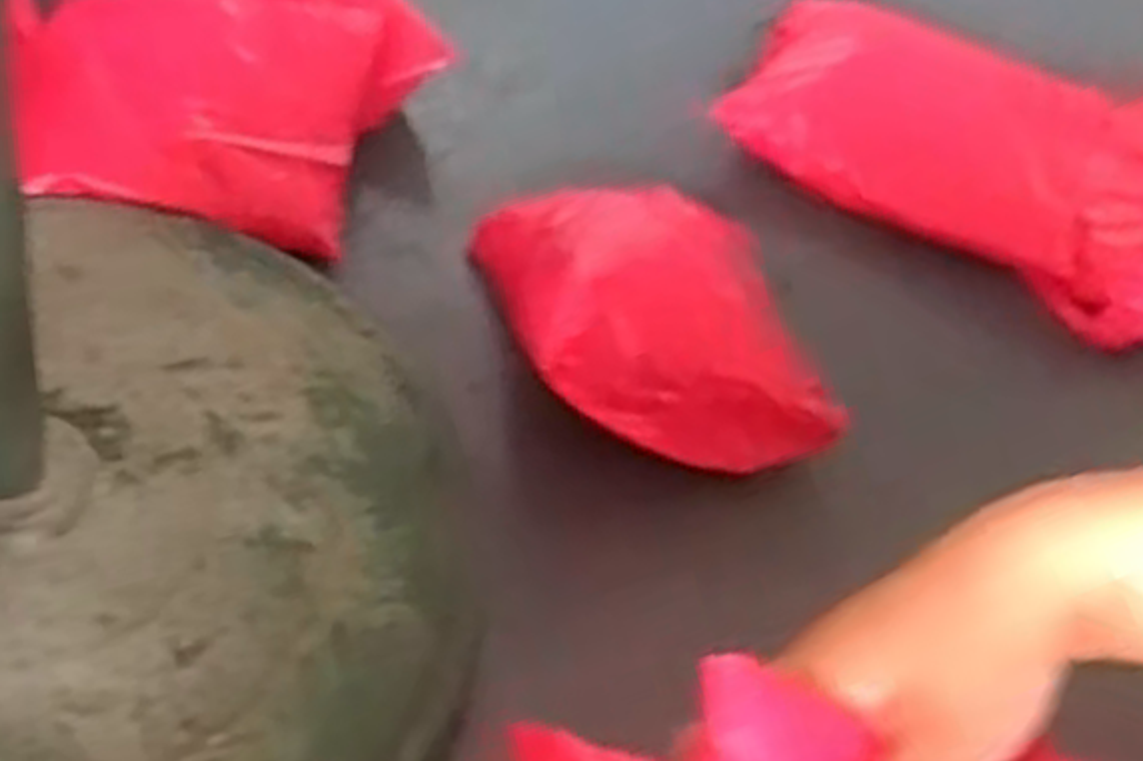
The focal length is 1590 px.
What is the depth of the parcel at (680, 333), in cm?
87.8
